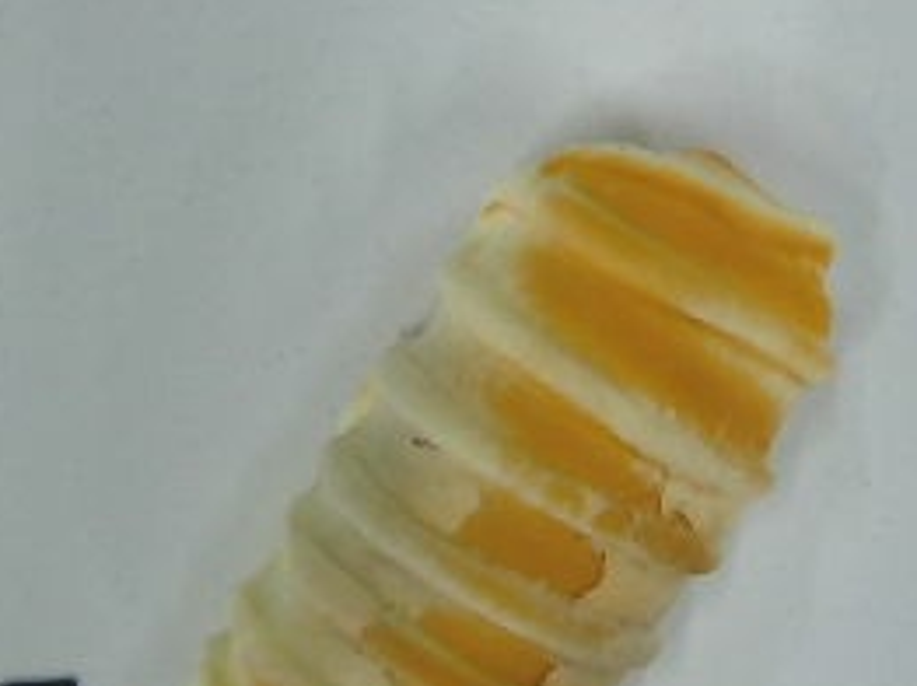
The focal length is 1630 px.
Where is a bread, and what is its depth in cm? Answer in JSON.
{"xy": [551, 453], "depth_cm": 25.9}
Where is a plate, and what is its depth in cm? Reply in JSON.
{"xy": [162, 85], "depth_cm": 29.1}
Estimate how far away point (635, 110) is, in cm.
29.6
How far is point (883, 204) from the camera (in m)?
0.300
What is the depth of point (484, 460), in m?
0.260
